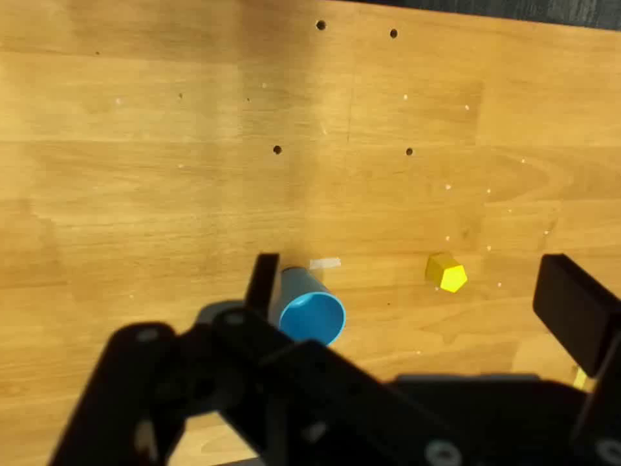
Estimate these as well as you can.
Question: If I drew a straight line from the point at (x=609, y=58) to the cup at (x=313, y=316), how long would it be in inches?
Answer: 19.6

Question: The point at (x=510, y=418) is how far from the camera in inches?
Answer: 3.3

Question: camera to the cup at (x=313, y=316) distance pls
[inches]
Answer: 23.3

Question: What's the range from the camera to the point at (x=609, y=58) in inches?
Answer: 23.3

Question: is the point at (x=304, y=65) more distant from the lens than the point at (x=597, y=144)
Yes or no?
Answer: no

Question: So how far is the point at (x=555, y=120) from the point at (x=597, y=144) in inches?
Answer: 3.4

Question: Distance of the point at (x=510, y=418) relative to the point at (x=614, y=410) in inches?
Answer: 0.7

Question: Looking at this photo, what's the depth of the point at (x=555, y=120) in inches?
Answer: 23.9

